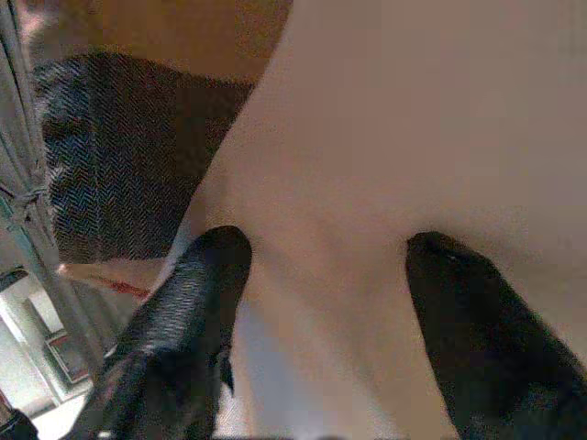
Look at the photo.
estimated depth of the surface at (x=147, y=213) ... 3 inches
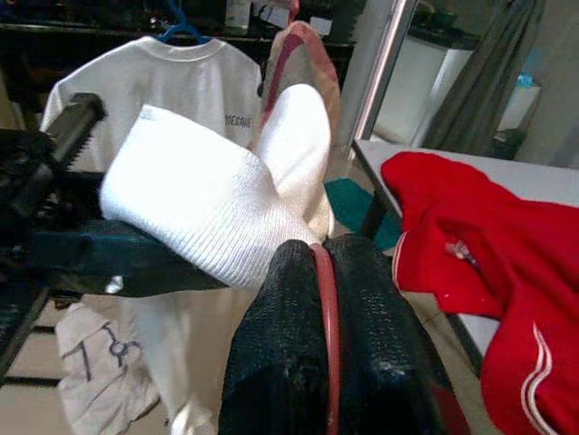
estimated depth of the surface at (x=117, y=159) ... 4 inches
